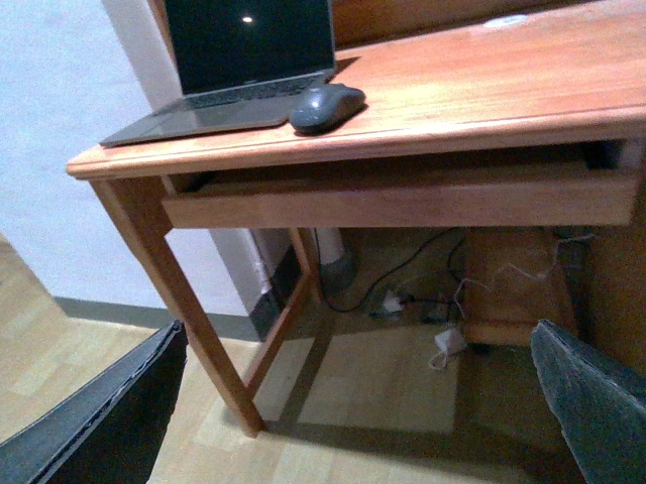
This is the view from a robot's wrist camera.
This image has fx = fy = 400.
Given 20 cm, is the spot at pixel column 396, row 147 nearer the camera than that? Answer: No
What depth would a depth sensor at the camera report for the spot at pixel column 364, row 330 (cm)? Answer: 121.1 cm
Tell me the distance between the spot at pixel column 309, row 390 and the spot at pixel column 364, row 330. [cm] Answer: 25.2 cm
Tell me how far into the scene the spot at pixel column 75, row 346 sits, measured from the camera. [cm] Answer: 145.5 cm
